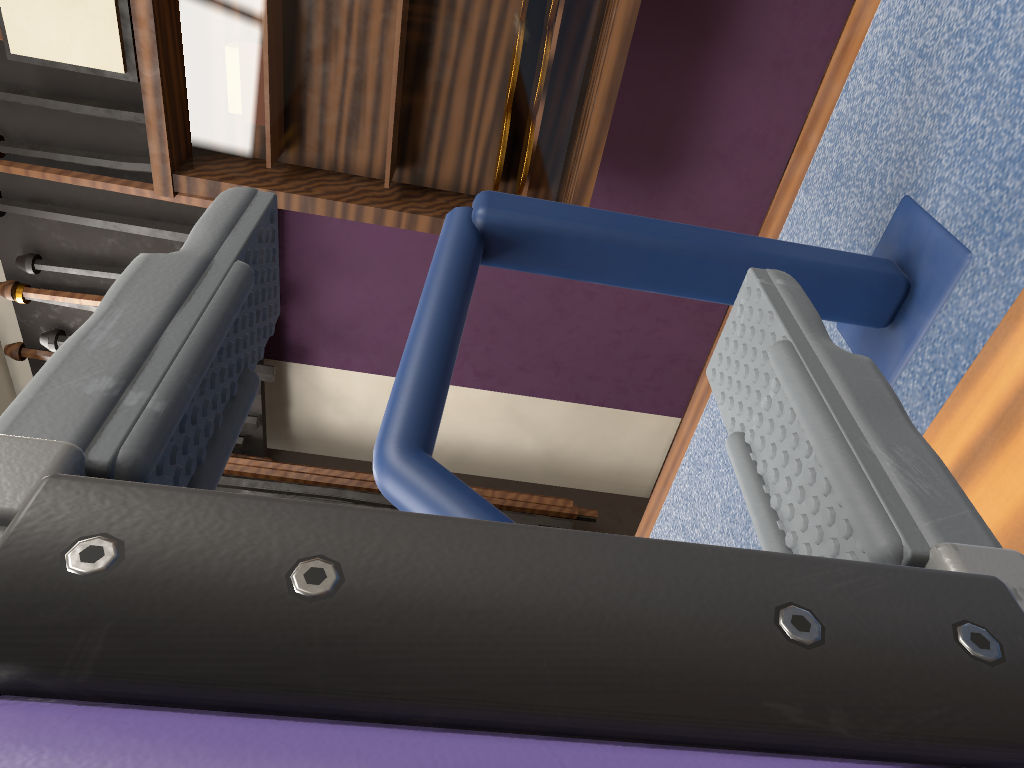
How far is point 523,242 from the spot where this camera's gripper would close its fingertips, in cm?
40.9

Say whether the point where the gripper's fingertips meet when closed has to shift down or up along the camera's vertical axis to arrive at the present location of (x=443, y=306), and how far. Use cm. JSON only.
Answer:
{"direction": "up", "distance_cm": 3.3}

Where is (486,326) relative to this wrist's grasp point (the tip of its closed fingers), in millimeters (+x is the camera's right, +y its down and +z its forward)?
(-101, -209, 2722)

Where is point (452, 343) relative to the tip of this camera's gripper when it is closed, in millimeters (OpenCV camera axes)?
(-39, -7, 326)

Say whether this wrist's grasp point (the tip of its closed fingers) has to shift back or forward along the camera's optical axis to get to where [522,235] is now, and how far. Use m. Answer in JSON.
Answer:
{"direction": "forward", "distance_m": 0.396}

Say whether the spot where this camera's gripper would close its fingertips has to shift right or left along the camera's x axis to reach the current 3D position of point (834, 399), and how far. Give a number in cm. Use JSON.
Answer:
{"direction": "right", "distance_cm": 5.2}

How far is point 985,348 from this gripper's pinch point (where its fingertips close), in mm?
360

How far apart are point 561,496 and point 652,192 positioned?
138.9 centimetres

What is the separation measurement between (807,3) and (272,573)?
8.471 feet

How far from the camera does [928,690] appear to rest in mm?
62

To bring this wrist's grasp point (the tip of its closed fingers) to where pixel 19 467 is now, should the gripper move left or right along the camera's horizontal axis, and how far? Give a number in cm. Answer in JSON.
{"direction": "left", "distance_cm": 5.0}

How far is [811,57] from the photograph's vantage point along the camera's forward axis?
2268 millimetres

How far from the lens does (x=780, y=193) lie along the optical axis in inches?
35.30

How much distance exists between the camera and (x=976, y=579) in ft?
0.243

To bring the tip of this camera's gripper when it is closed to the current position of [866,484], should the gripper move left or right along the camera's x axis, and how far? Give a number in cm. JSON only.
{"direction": "right", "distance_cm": 4.9}

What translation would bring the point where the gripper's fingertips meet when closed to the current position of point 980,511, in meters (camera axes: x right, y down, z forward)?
(0.251, 0.088, 0.233)

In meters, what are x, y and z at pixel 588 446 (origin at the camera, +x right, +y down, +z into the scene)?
(0.346, 0.282, 3.260)

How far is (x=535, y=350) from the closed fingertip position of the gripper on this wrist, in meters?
2.794

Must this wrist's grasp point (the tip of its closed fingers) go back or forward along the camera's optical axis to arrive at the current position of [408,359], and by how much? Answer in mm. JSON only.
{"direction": "forward", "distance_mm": 310}

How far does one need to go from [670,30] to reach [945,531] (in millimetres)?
2441
